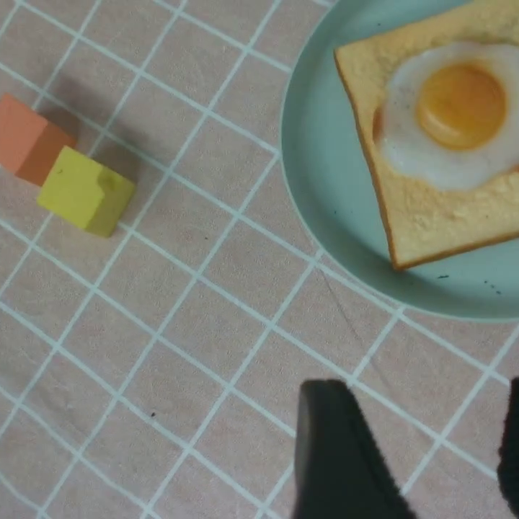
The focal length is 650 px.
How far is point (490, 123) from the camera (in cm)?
29.9
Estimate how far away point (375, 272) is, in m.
0.323
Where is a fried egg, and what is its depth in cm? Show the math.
Location: (483, 107)
Opposite edges: (452, 43), (500, 173)
Apparent size = sqrt((500 - 452)^2 + (173 - 43)^2) = 139 px
Physical size ≈ 6.6 cm
Depth = focal length * physical size / apparent size = 650 * 6.6 / 139 = 30.9 cm
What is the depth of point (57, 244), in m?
0.385
